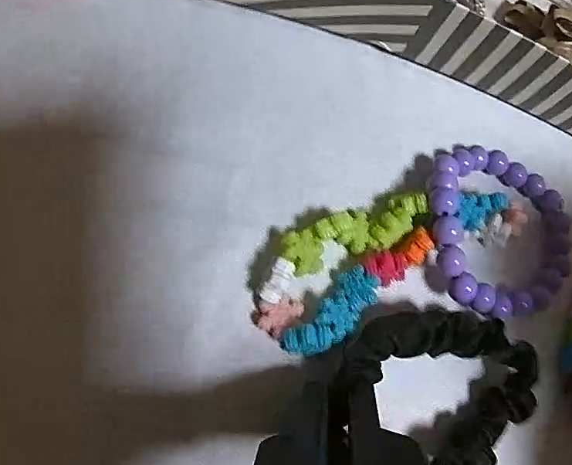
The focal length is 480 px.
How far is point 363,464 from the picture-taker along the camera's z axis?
83 mm

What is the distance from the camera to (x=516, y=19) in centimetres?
19.2

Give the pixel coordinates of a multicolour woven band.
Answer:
[341, 265]

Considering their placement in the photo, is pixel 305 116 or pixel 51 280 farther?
pixel 305 116

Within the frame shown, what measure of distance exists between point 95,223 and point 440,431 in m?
0.12

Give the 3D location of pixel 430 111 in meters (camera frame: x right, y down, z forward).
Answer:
(0.053, -0.046, 0.169)

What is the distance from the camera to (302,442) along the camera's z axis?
0.09m

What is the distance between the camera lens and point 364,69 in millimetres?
170

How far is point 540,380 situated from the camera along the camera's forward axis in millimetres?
140

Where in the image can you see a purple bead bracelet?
(503, 234)

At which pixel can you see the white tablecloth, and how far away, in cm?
(32,218), 12.8 cm

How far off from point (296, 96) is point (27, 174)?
92mm

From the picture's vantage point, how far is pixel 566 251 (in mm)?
155

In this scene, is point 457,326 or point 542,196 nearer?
point 457,326

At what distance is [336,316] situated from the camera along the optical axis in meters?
0.13

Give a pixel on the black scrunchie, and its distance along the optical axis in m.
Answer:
(465, 373), 0.137 m

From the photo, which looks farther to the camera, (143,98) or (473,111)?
(473,111)

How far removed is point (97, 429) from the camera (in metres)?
0.11

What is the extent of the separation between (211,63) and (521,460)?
0.563ft

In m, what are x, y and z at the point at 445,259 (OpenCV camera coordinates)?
(0.046, 0.008, 0.132)

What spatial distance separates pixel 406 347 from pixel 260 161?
0.236ft
